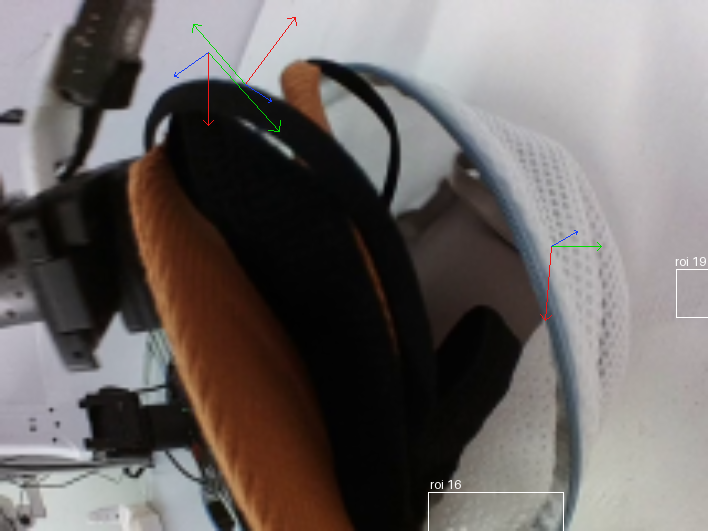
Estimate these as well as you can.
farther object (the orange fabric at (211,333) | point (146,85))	point (146,85)
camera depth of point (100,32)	10 cm
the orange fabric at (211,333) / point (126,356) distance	64 cm
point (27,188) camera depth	11 cm
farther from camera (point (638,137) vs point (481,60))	point (481,60)
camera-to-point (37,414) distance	29 cm
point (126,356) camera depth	57 cm
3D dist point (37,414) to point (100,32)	40 cm
